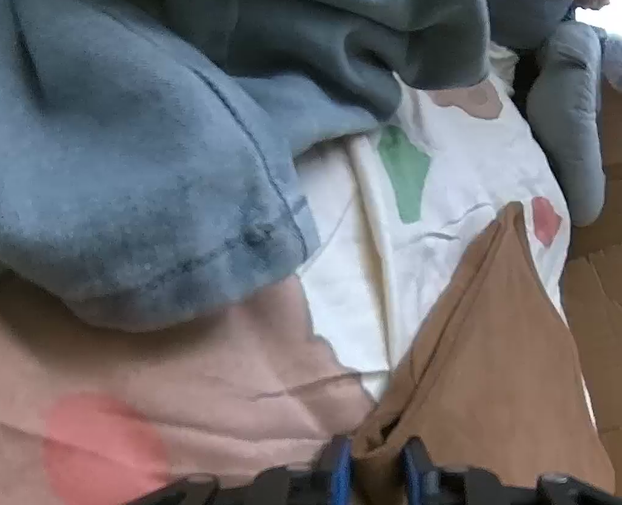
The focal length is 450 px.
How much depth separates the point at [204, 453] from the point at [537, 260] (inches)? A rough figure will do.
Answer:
Approx. 13 inches
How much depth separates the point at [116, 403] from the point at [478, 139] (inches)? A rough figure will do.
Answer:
Approx. 12 inches
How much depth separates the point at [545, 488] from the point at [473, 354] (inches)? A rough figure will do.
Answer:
Approx. 6 inches
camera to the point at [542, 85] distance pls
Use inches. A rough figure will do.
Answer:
Approx. 19 inches
